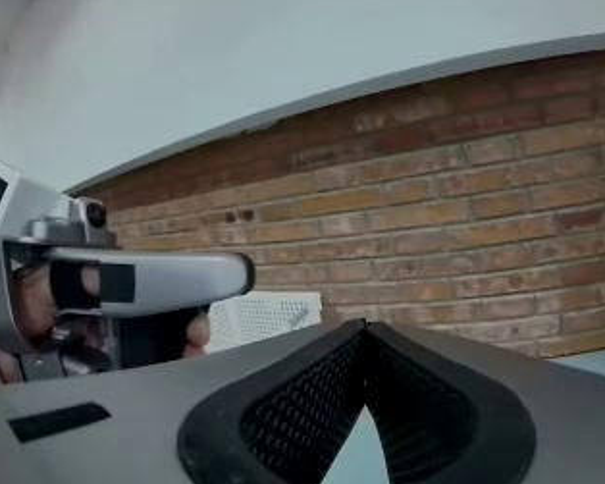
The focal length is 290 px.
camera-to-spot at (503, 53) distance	34.5 centimeters
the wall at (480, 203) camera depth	52.9 centimeters
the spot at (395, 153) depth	59.3 centimeters
